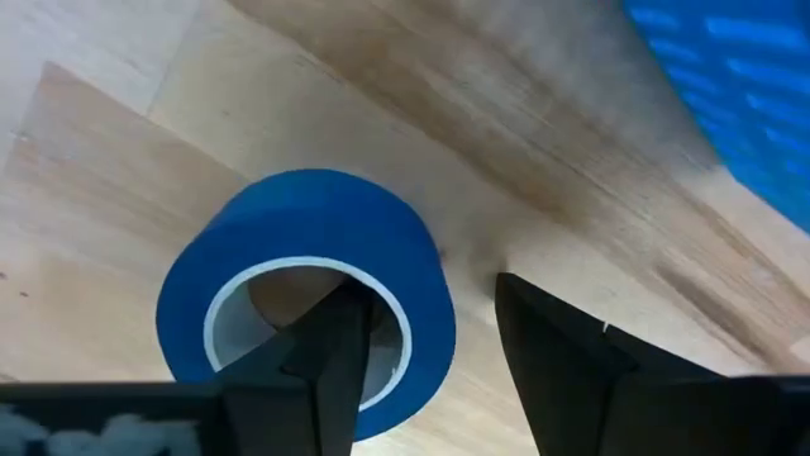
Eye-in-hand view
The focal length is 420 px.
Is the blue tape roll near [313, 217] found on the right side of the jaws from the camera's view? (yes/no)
No
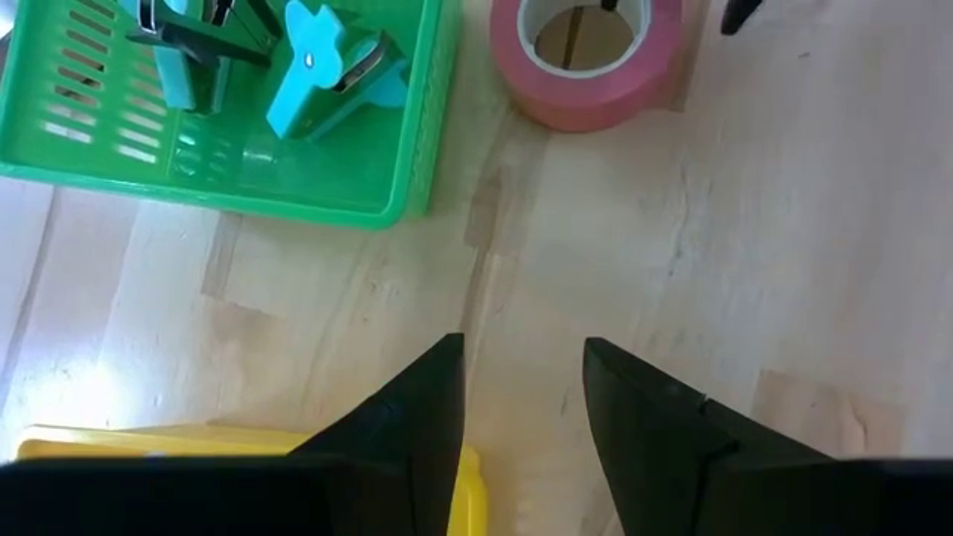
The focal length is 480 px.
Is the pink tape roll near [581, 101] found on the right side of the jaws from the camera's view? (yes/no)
Yes
